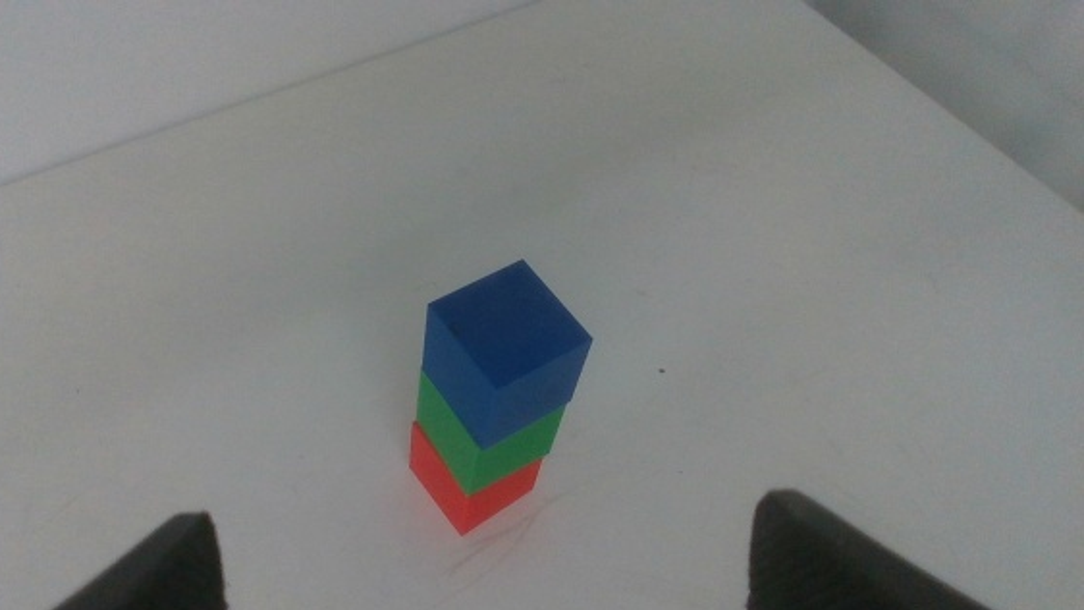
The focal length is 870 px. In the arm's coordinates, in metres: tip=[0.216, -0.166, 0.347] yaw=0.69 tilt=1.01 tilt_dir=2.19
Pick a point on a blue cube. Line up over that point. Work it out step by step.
Blue cube: at (506, 348)
Spot straight below the gripper: below the picture
Offset right in the picture ≈ 0.030 m
Offset up in the picture ≈ 0.163 m
Picture right, in the arm's axes = (cos(yaw), sin(yaw)) = (cos(0.69), sin(0.69)) = (0.771, 0.637)
Picture up, in the arm's axes = (-sin(yaw), cos(yaw)) = (-0.637, 0.771)
Move = offset right × picture right + offset up × picture up = 0.030 × (0.771, 0.637) + 0.163 × (-0.637, 0.771) = (-0.081, 0.145) m
New position = tip + move = (0.216, -0.166) + (-0.081, 0.145) = (0.135, -0.021) m
Length of the move = √((-0.081)² + 0.145²) = 0.166 m
Lined up to begin with (within 0.02 m)? 0.166 ≥ 0.02, so no
